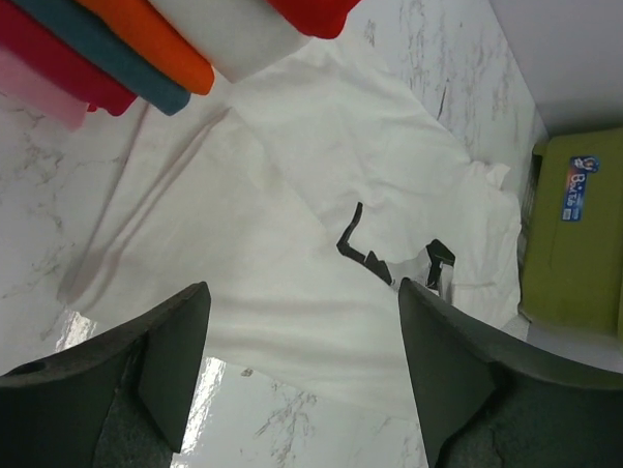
1. Along the approach direction, how far must the gripper still advance to reach the white cloth at column 233, row 27? Answer in a sentence.
The gripper's remaining advance to be level with the white cloth at column 233, row 27 is 6.3 cm.
2. Measure the sideways offset of the white cloth at column 233, row 27 from the jaws. Answer in a sentence.
The horizontal offset in the image from the tool tip to the white cloth at column 233, row 27 is 2.3 cm to the left.
